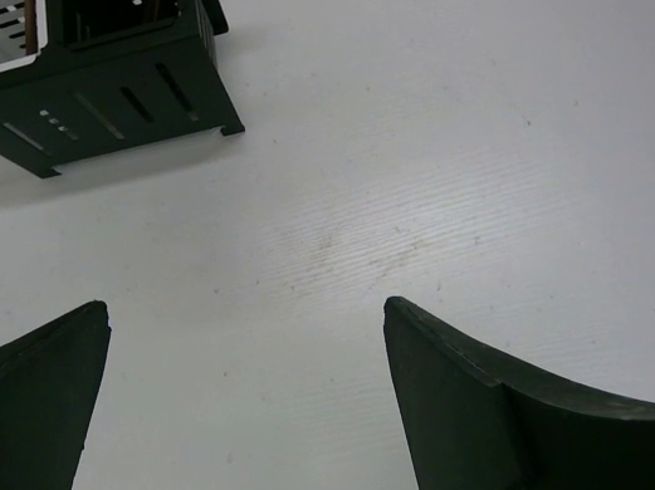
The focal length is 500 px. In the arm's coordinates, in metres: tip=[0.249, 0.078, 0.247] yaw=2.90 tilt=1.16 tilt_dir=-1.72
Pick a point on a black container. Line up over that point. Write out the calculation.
Black container: at (116, 82)
Where the gripper would land: (318, 356)
Error right in the image ≈ -0.112 m
Error up in the image ≈ 0.168 m
Image right, in the arm's axes = (cos(yaw), sin(yaw)) = (cos(2.90), sin(2.90)) = (-0.971, 0.239)
Image up, in the arm's axes = (-sin(yaw), cos(yaw)) = (-0.239, -0.971)
Move = error right · image right + error up · image up = -0.112 · (-0.971, 0.239) + 0.168 · (-0.239, -0.971) = (0.069, -0.190) m
Goal = tip + move = (0.249, 0.078) + (0.069, -0.190) = (0.318, -0.112) m
Distance to move = √(0.069² + (-0.190)²) = 0.202 m
Lined up to begin with (within 0.02 m)? 0.202 ≥ 0.02, so no
